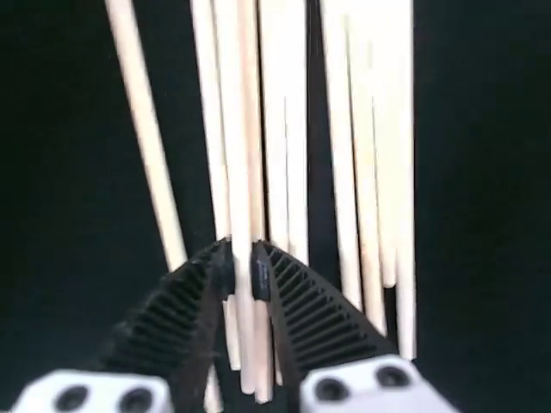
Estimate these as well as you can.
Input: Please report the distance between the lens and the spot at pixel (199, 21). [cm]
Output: approximately 10.7 cm
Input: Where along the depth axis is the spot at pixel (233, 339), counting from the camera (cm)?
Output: approximately 13.9 cm
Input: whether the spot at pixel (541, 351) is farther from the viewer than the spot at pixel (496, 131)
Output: yes
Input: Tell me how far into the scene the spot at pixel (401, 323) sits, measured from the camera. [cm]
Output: approximately 14.3 cm
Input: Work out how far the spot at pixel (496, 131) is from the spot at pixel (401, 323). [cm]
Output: approximately 7.3 cm
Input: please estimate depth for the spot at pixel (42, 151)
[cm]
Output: approximately 11.7 cm
